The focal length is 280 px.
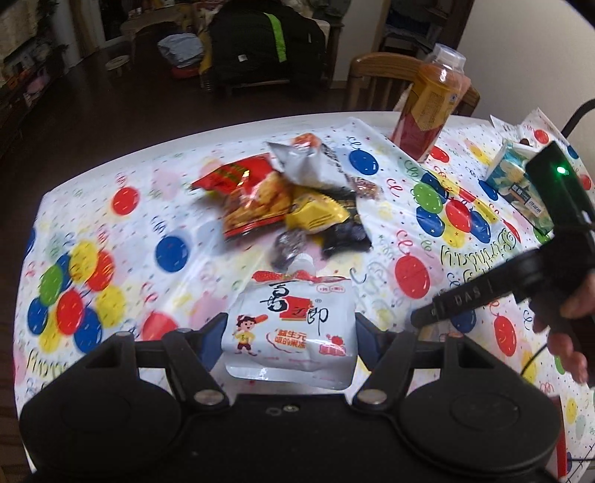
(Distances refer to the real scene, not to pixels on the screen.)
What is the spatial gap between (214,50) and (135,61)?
5.699ft

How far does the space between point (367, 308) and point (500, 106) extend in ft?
3.42

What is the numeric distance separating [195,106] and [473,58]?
166.0 centimetres

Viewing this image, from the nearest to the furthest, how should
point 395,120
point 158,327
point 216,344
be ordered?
point 216,344 < point 158,327 < point 395,120

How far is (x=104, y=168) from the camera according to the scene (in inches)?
12.97

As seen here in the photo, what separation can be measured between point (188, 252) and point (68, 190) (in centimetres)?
24.4

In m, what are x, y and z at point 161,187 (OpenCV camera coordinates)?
(-0.166, -0.083, 0.316)

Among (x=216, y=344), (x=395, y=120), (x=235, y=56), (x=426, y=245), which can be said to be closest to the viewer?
(x=216, y=344)

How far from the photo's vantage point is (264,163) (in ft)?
0.88

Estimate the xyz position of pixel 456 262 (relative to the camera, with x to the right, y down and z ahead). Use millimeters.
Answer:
(200, 11, 296)

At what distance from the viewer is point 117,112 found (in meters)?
1.58

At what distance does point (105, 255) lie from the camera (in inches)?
10.36

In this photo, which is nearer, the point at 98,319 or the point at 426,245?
the point at 98,319

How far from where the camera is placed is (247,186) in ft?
0.84

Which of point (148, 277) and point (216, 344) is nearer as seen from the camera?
point (216, 344)

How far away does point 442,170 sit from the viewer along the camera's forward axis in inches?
15.14

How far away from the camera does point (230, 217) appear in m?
0.25

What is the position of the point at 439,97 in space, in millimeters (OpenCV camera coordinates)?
(192, -203, 282)

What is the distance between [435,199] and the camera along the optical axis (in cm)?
34.6

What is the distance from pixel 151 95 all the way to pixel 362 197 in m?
2.13

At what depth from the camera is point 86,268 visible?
9.93 inches

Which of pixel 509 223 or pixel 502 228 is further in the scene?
pixel 509 223

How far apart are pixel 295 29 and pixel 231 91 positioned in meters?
0.60
